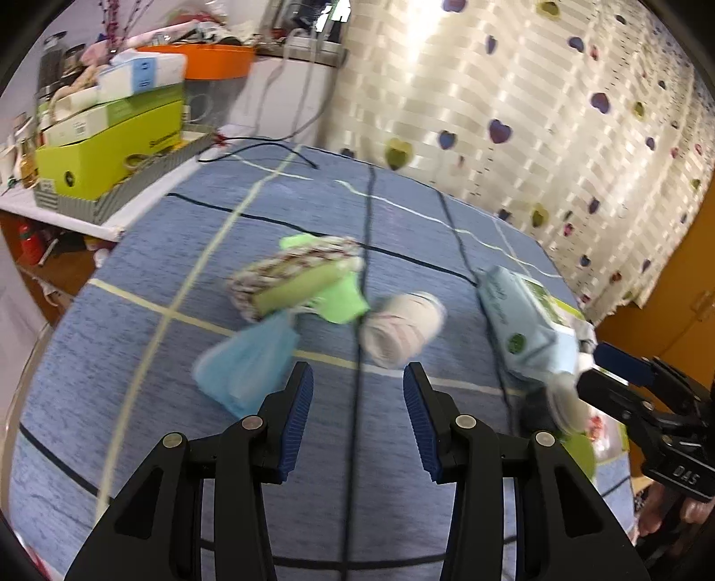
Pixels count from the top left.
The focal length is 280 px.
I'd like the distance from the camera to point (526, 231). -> approx. 71.3cm
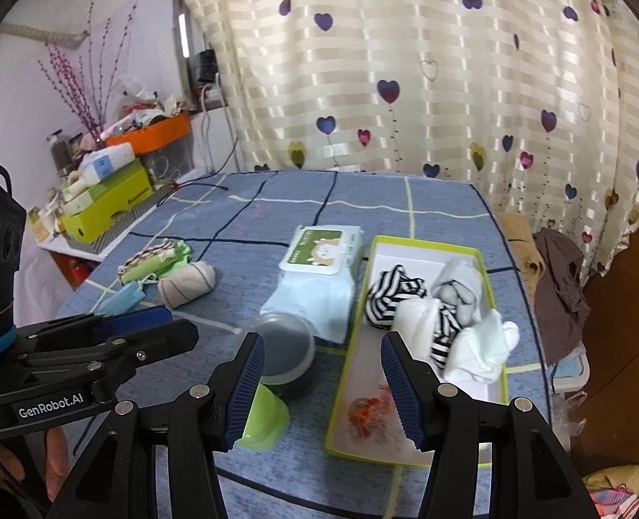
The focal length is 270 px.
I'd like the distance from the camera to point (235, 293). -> approx. 34.8cm
